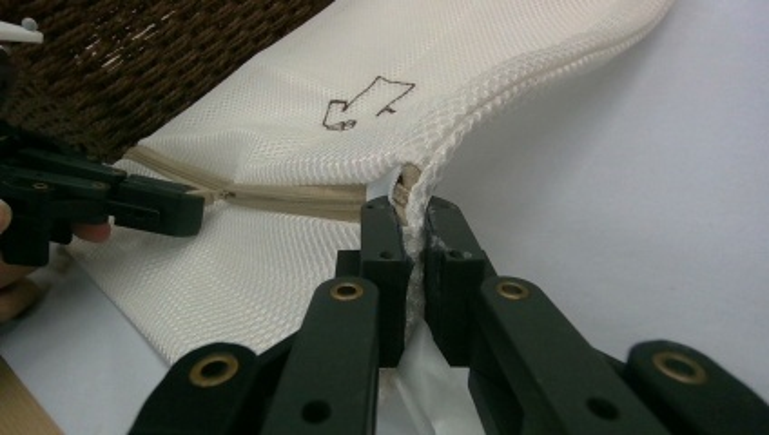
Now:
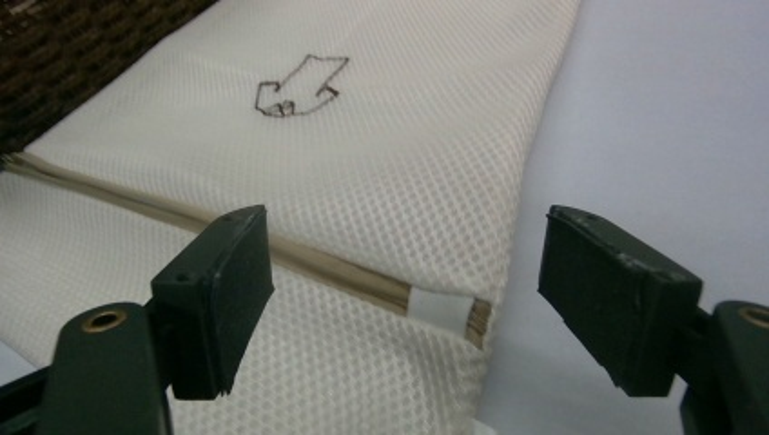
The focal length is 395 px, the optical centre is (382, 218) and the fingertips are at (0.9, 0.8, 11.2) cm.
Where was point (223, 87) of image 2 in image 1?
[299, 102]
